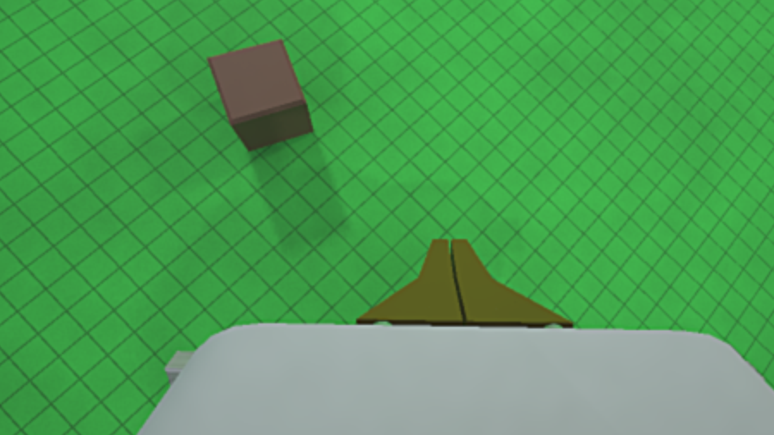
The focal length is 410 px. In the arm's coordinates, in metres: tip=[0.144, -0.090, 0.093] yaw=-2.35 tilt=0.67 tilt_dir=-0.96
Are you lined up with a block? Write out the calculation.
Block: at (262, 95)
Going straight down, the gripper lands at: (430, 269)
Error right in the picture ≈ -0.068 m
Error up in the picture ≈ 0.058 m
Picture right, in the arm's axes = (cos(yaw), sin(yaw)) = (cos(-2.35), sin(-2.35)) = (-0.703, -0.711)
Picture up, in the arm's axes = (-sin(yaw), cos(yaw)) = (0.711, -0.703)
Move = error right × picture right + error up × picture up = -0.068 × (-0.703, -0.711) + 0.058 × (0.711, -0.703) = (0.089, 0.008) m
New position = tip + move = (0.144, -0.090) + (0.089, 0.008) = (0.233, -0.082) m
Distance to move = √(0.089² + 0.008²) = 0.089 m
Lined up (within 0.02 m)? 0.089 ≥ 0.02, so no
